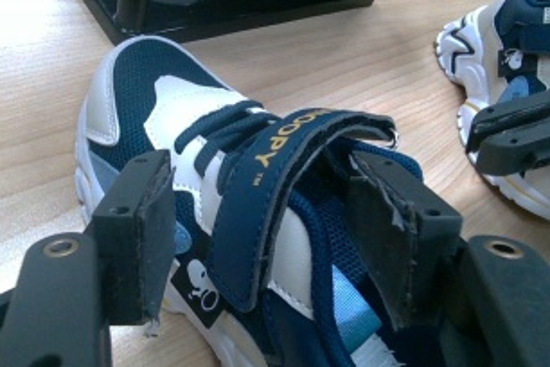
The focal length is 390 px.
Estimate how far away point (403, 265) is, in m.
0.079
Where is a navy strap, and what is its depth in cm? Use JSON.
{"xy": [281, 153], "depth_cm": 11.2}
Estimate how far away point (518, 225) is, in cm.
27.8
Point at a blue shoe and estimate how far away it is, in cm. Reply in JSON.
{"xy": [505, 47], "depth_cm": 29.2}
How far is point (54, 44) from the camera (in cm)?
22.4
